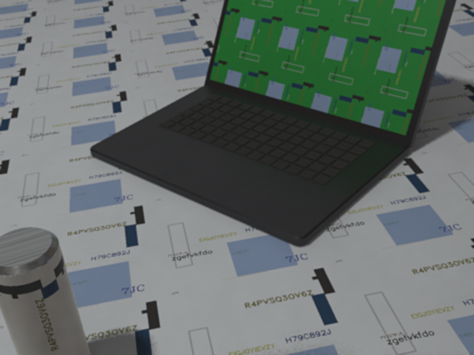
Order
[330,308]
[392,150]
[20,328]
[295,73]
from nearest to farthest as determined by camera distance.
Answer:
[20,328], [330,308], [392,150], [295,73]

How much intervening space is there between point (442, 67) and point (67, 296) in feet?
2.340

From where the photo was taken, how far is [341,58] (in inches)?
33.02

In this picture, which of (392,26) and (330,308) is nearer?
(330,308)

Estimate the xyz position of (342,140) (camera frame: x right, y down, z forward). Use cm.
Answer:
(12.9, -4.5, 80.4)

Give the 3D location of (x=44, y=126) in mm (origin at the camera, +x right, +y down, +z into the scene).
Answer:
(-272, -73, 928)

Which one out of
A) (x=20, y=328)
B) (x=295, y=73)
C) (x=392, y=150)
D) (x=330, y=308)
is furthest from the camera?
(x=295, y=73)

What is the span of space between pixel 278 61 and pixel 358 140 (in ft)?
0.578

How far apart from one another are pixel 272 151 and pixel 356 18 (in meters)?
0.203

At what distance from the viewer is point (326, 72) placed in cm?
85.1

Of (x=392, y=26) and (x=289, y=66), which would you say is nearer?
(x=392, y=26)

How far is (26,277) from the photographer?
452 mm

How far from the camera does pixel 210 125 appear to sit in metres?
0.865

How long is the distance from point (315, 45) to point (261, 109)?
11.1 cm

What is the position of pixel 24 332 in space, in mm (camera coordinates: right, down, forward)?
(-155, 113, 479)

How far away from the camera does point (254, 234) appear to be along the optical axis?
67.8 centimetres

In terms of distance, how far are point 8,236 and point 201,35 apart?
2.539 feet

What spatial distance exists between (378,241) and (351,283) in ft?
0.227

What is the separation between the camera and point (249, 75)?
926 mm

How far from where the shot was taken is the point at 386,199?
2.341ft

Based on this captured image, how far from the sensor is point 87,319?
59.2cm

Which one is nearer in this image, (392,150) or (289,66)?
(392,150)

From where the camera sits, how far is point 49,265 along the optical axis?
46.1 centimetres
